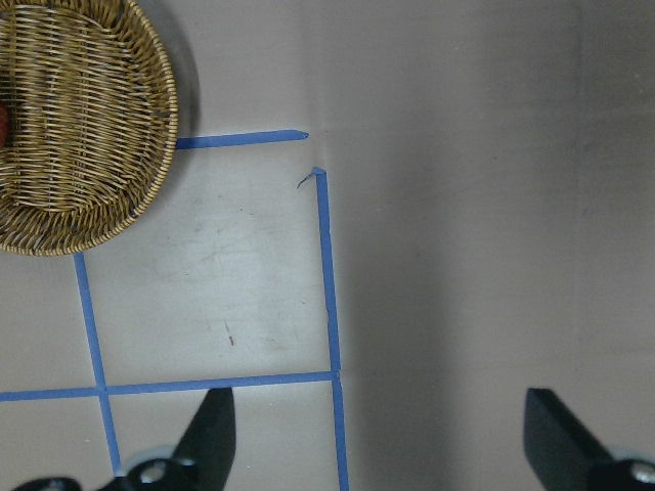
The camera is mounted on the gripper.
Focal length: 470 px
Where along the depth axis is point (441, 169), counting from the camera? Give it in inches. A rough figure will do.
17 in

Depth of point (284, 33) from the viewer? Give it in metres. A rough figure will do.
0.41 m

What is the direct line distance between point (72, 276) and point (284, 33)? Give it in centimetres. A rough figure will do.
30 cm

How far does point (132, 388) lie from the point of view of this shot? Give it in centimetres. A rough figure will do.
47 cm

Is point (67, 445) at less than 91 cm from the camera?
yes

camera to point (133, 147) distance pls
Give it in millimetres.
424 mm

